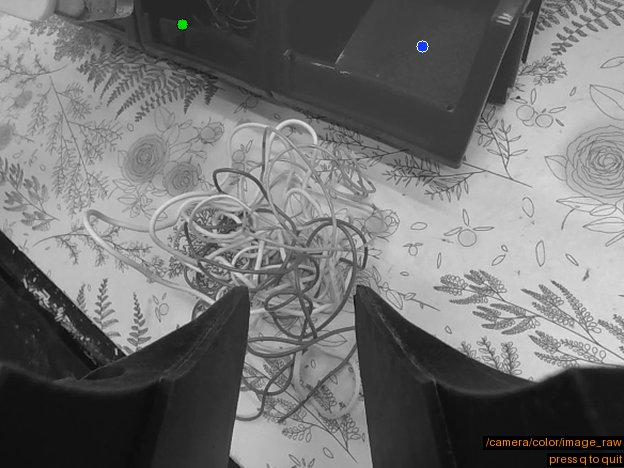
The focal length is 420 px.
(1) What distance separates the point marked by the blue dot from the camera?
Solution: around 26.1 cm
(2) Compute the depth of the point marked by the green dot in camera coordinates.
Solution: around 27.3 cm
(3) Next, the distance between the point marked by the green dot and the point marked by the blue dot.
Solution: around 15.5 cm
